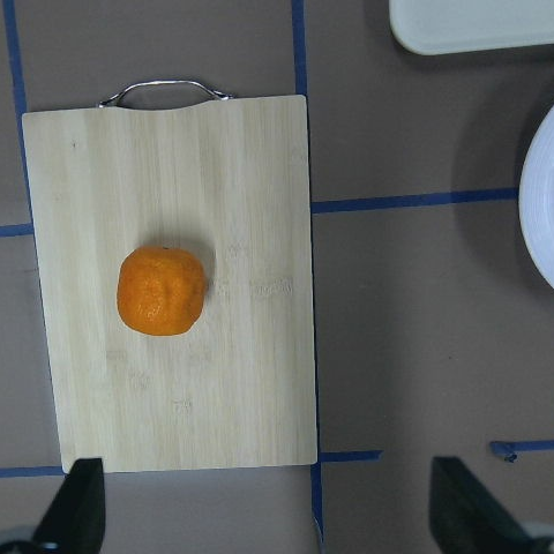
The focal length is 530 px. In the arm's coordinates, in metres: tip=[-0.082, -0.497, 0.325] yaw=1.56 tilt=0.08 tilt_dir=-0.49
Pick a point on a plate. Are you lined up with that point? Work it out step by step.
Plate: at (553, 196)
Where the gripper would land: (248, 281)
Offset right in the image: about 0.251 m
Offset up in the image: about 0.072 m
Image right, in the arm's axes = (cos(yaw), sin(yaw)) = (cos(1.56), sin(1.56)) = (0.011, 1.000)
Image up, in the arm's axes = (-sin(yaw), cos(yaw)) = (-1.000, 0.011)
Move = offset right * image right + offset up * image up = 0.251 * (0.011, 1.000) + 0.072 * (-1.000, 0.011) = (-0.069, 0.252) m
New position = tip + move = (-0.082, -0.497) + (-0.069, 0.252) = (-0.151, -0.245) m
Distance to move = sqrt((-0.069)^2 + 0.252^2) = 0.261 m
Lined up (within 0.02 m)? 0.261 >= 0.02, so no
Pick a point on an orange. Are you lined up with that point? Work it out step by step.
Orange: at (161, 279)
Where the gripper would land: (248, 281)
Offset right in the image: about -0.068 m
Offset up in the image: about 0.013 m
Image right, in the arm's axes = (cos(yaw), sin(yaw)) = (cos(1.56), sin(1.56)) = (0.011, 1.000)
Image up, in the arm's axes = (-sin(yaw), cos(yaw)) = (-1.000, 0.011)
Move = offset right * image right + offset up * image up = -0.068 * (0.011, 1.000) + 0.013 * (-1.000, 0.011) = (-0.014, -0.068) m
New position = tip + move = (-0.082, -0.497) + (-0.014, -0.068) = (-0.096, -0.565) m
Distance to move = sqrt((-0.014)^2 + (-0.068)^2) = 0.069 m
Lined up (within 0.02 m)? 0.069 >= 0.02, so no
